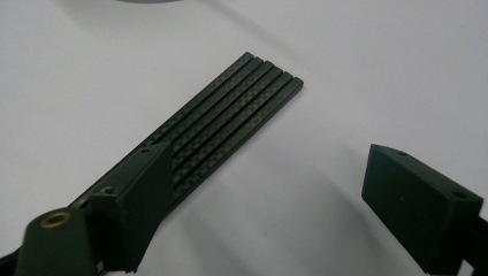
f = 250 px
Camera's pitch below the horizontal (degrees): 62
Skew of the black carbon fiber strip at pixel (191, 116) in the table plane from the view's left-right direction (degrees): 46
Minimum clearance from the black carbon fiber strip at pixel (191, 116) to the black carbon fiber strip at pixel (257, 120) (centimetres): 1.9
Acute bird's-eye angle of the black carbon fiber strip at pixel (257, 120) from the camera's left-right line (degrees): 47
